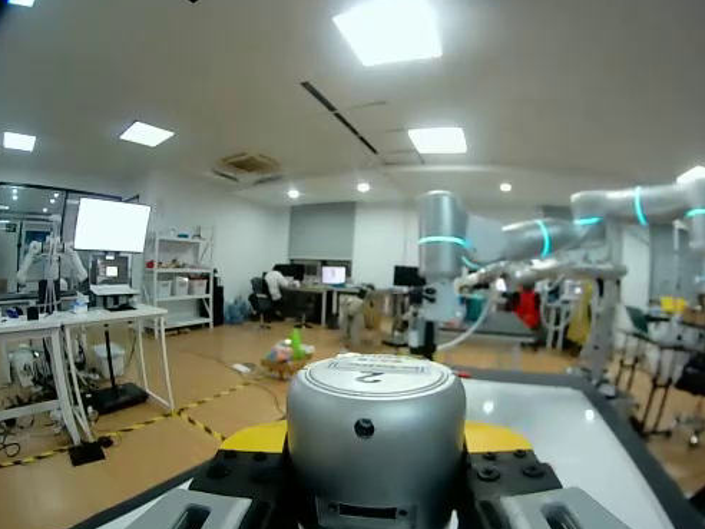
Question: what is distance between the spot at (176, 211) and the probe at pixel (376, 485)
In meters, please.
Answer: Roughly 5.30 m

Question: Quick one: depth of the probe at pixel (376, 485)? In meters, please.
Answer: Roughly 0.06 m

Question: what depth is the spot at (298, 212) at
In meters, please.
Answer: Roughly 5.83 m

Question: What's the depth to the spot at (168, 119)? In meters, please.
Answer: Roughly 2.66 m

